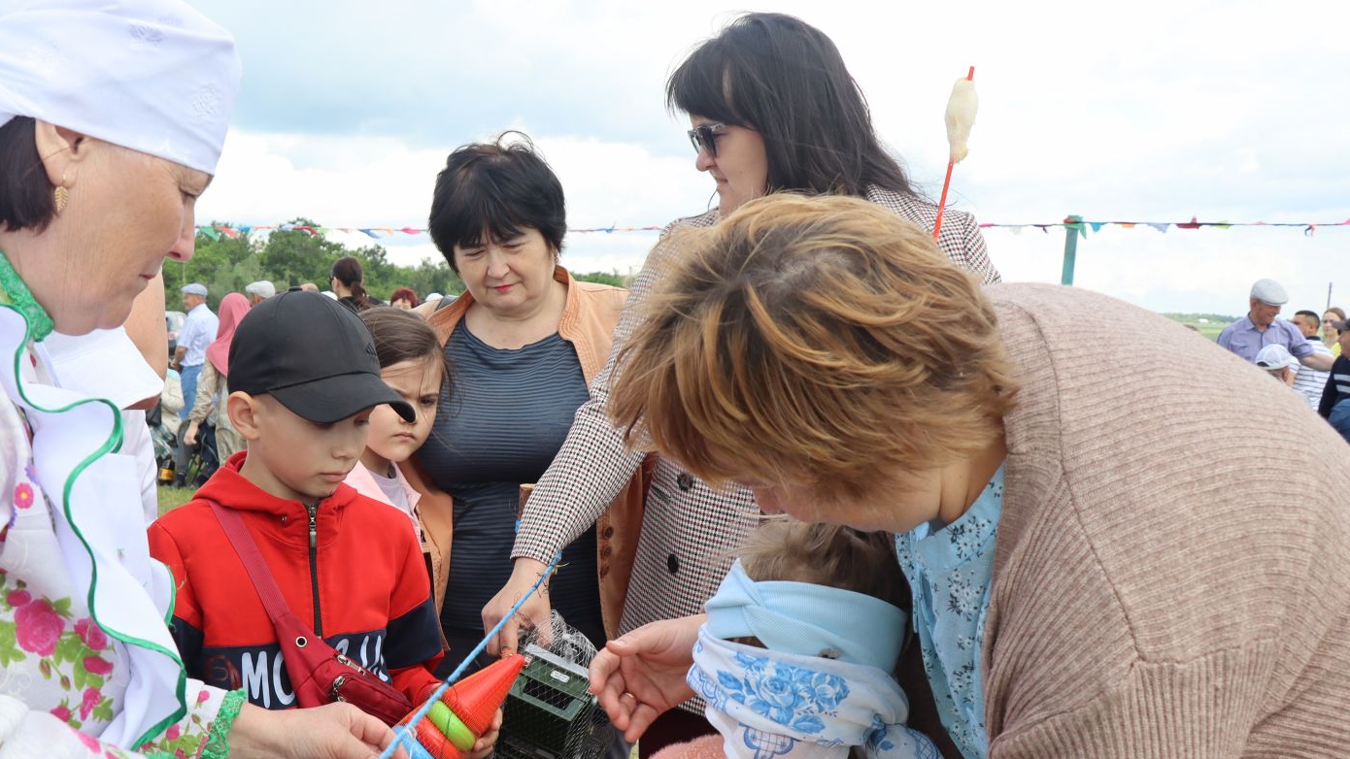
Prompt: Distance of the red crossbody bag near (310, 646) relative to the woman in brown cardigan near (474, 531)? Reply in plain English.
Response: Between the woman in brown cardigan near (474, 531) and the red crossbody bag near (310, 646), the distance is 1.9 ft.

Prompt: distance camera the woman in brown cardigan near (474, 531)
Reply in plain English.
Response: The depth of the woman in brown cardigan near (474, 531) is 7.9 ft.

